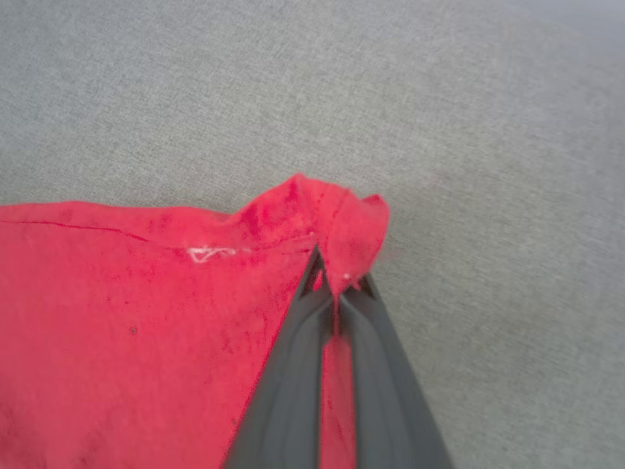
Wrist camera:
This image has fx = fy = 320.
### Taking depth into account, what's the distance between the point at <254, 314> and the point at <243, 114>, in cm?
12.8 cm.

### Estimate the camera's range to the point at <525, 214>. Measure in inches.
7.4 in.

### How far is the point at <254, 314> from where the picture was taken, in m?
0.186 m.

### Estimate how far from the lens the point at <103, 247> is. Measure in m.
0.206 m.

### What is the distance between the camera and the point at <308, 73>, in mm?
215 mm.

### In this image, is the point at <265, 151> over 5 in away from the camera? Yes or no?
Yes.

